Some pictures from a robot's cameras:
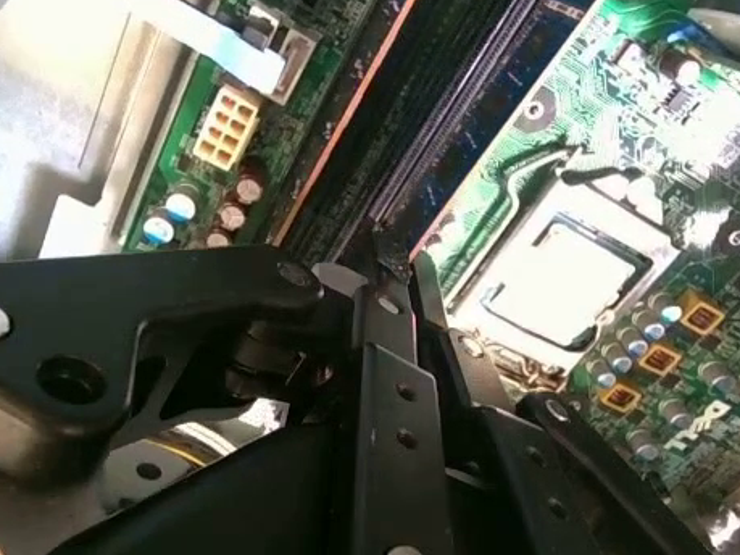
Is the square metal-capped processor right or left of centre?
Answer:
Right.
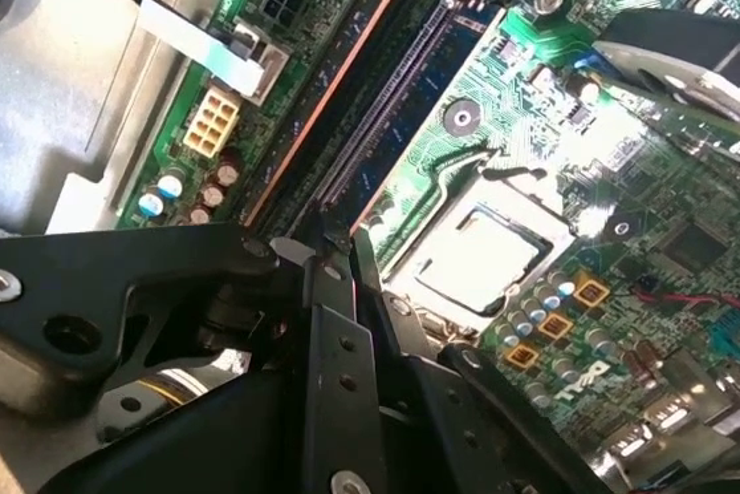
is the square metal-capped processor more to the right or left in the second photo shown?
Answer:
Right.
